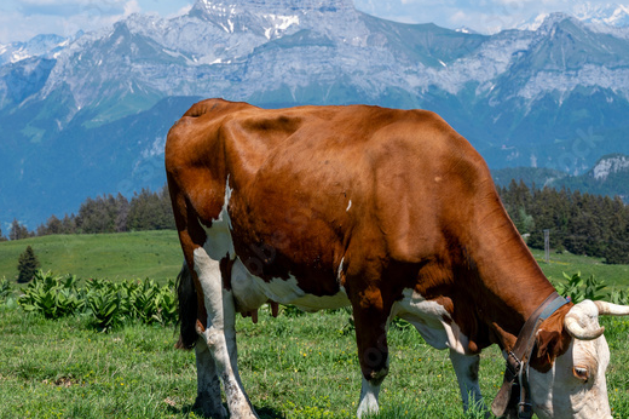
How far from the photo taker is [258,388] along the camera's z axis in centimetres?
1249

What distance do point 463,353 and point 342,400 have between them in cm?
295

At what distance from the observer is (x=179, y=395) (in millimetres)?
11910

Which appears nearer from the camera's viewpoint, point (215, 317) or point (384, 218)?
point (384, 218)

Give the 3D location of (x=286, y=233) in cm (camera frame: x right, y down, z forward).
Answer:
(-29, 25, 966)

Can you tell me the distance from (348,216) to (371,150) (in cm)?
70

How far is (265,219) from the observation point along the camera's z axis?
982 centimetres

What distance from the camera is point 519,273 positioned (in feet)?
27.8

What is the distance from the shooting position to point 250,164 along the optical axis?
1022cm

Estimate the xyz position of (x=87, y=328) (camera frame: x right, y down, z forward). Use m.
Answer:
(-4.17, 2.21, 17.34)

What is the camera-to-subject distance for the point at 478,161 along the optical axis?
9015mm

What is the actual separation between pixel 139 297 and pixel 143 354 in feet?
12.0

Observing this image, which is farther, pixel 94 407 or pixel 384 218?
pixel 94 407

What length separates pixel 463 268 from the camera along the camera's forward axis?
8.78m

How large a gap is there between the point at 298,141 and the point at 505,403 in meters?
3.53

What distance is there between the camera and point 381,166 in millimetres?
9052

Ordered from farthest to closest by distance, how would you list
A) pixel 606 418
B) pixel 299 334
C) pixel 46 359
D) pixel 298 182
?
pixel 299 334 → pixel 46 359 → pixel 298 182 → pixel 606 418

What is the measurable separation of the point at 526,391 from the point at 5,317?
12.5 meters

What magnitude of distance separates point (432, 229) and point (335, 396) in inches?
151

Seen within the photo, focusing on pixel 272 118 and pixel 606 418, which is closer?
pixel 606 418

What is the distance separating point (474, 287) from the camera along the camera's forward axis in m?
8.73

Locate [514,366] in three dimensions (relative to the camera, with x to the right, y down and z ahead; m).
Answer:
(1.85, 1.45, 8.32)

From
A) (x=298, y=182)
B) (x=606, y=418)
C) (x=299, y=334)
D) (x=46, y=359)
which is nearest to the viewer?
(x=606, y=418)
